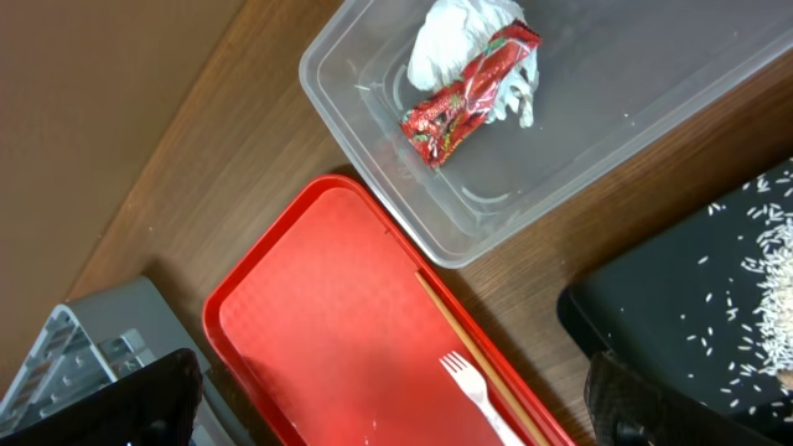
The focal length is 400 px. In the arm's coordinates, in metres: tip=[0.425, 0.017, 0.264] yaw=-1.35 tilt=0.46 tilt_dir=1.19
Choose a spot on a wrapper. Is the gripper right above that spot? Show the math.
Wrapper: at (471, 81)
Where the gripper would land: (499, 233)
Error right in the image ≈ -0.030 m
Error up in the image ≈ 0.101 m
Image right, in the arm's axes = (cos(yaw), sin(yaw)) = (cos(-1.35), sin(-1.35)) = (0.219, -0.976)
Image up, in the arm's axes = (-sin(yaw), cos(yaw)) = (0.976, 0.219)
Move = error right × image right + error up × image up = -0.030 × (0.219, -0.976) + 0.101 × (0.976, 0.219) = (0.092, 0.051) m
Goal = tip + move = (0.425, 0.017) + (0.092, 0.051) = (0.517, 0.068) m
Distance to move = √(0.092² + 0.051²) = 0.105 m
Lined up (within 0.02 m)? 0.105 ≥ 0.02, so no
